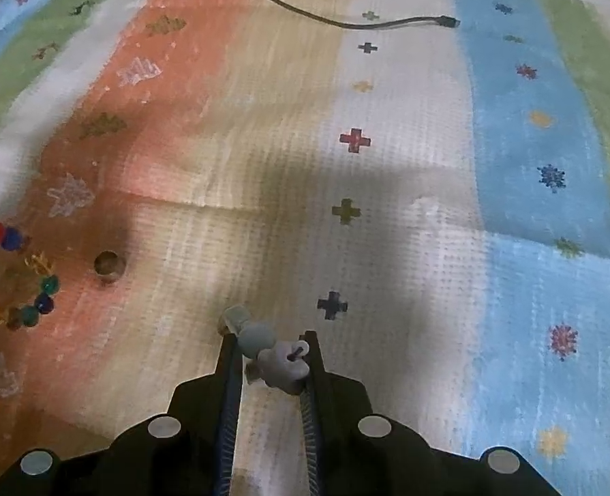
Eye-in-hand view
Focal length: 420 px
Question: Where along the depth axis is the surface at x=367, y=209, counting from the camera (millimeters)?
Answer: 242 mm.

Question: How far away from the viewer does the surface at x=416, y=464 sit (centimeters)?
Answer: I'd say 6.8 cm.

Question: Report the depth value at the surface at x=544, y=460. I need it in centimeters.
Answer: 17.5 cm, roughly.

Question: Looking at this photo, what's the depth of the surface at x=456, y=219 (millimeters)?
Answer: The camera is 235 mm from the surface at x=456, y=219.

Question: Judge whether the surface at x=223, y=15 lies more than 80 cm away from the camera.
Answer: No

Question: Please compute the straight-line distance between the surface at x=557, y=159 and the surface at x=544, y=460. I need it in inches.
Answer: It comes to 7.9 in.

